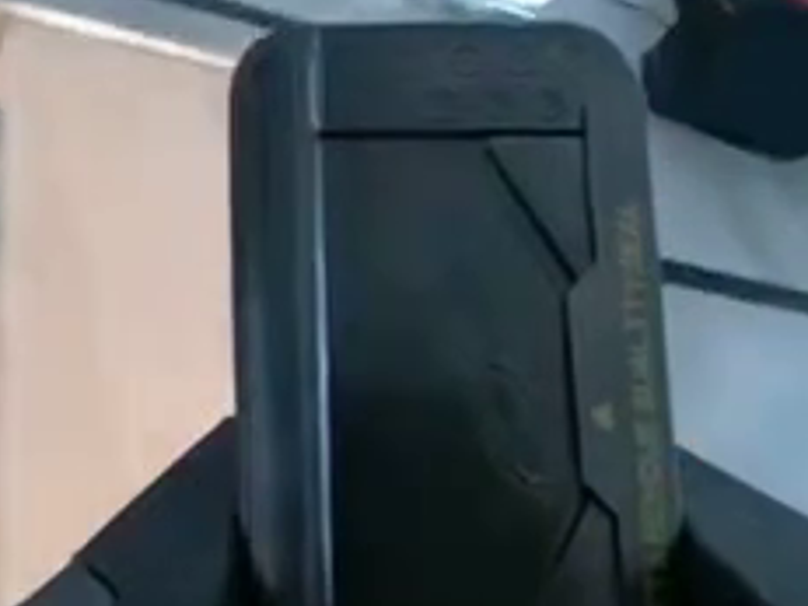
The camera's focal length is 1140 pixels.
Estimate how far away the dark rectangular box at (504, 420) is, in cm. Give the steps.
True size: about 3.2 cm
Edges: (235, 429), (668, 415)
Size in pixels = sqrt((668 - 235)^2 + (429 - 415)^2) = 433 px
Depth = focal length * true size / size in pixels = 1140 * 3.2 / 433 = 8.4 cm
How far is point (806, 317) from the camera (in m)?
2.424
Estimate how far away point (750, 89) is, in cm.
265.8
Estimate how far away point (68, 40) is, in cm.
45.7
